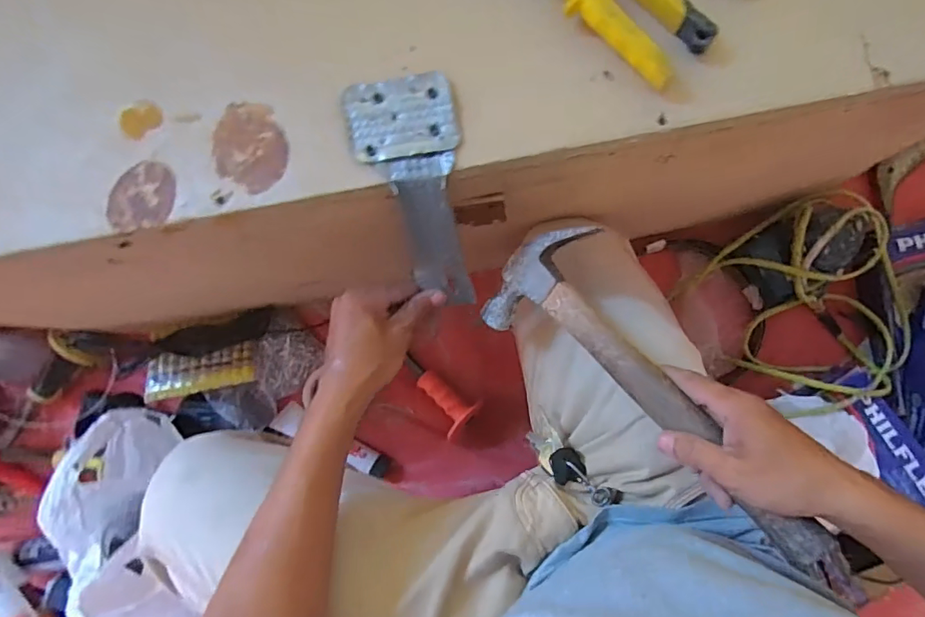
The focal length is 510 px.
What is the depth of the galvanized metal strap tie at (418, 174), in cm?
40.1
